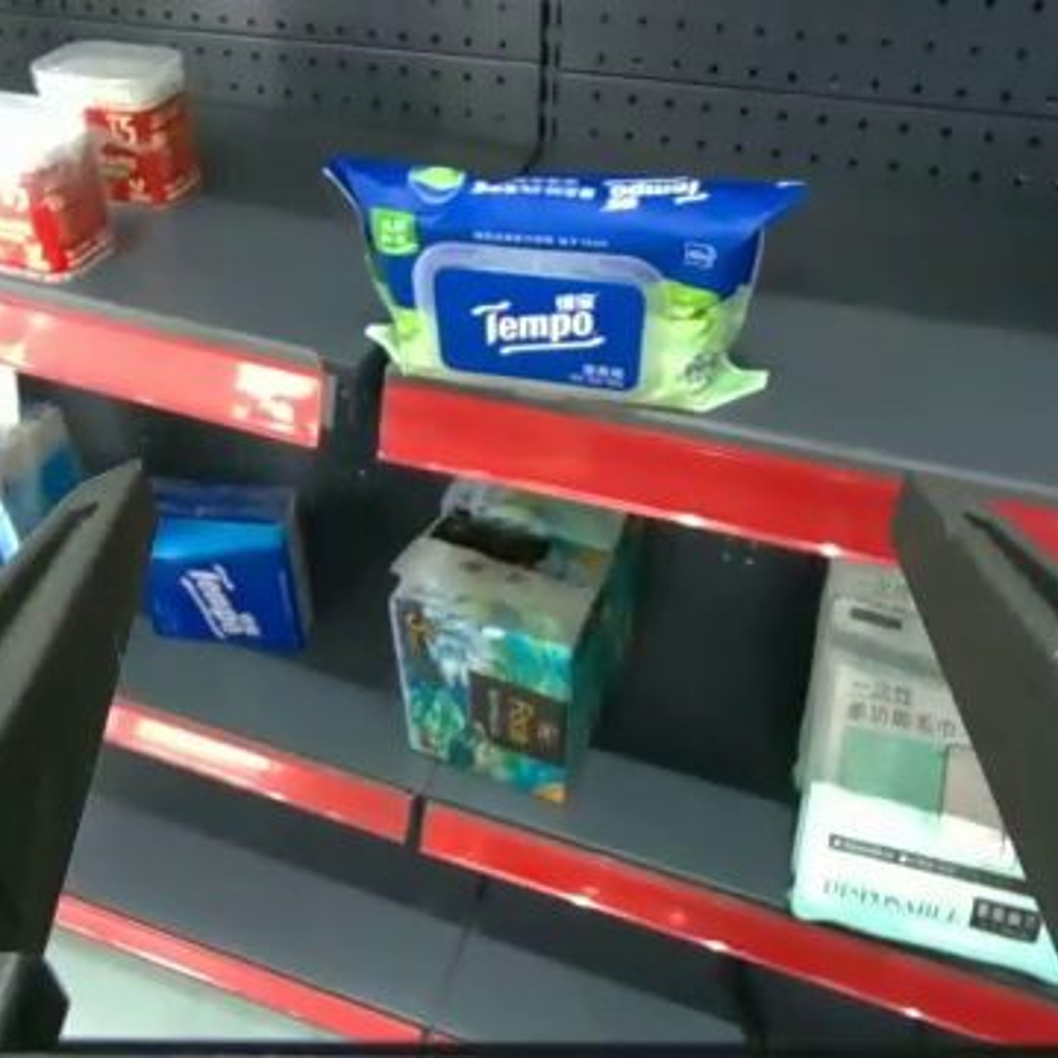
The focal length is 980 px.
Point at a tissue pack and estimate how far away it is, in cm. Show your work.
Position in the image: (227, 583)
Endpoints: (225, 639), (236, 486)
Size in the image = sqrt((236 - 225)**2 + (639 - 486)**2) = 153 px
Actual size ~ 13.1 cm
Distance from the camera = focal length * actual size / size in the image = 980 * 13.1 / 153 = 83.9 cm
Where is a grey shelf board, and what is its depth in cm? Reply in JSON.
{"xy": [233, 274], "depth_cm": 54.0}
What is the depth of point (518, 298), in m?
0.426
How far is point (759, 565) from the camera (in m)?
0.865
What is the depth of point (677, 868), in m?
0.698
